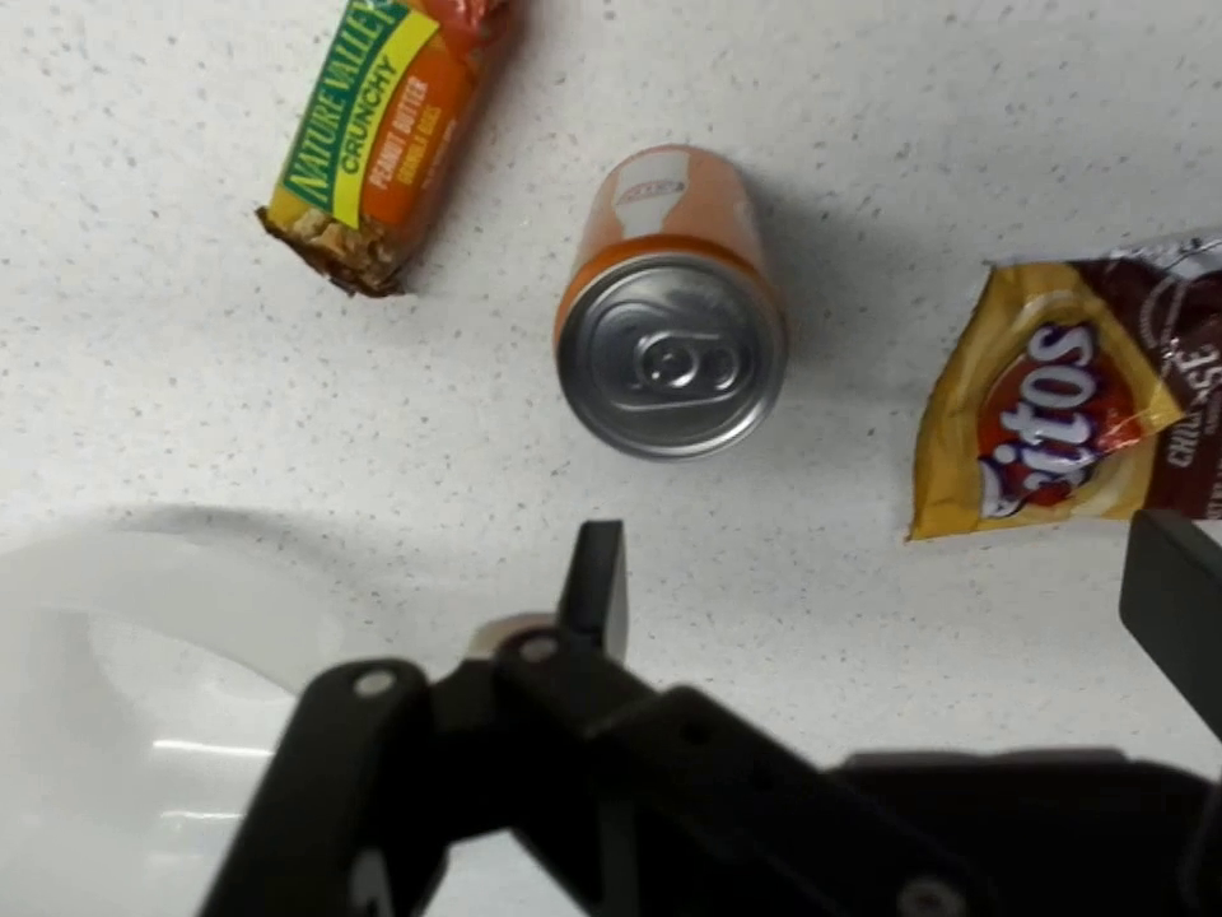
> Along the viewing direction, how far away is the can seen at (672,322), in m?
0.198
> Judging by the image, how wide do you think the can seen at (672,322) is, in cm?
4.8
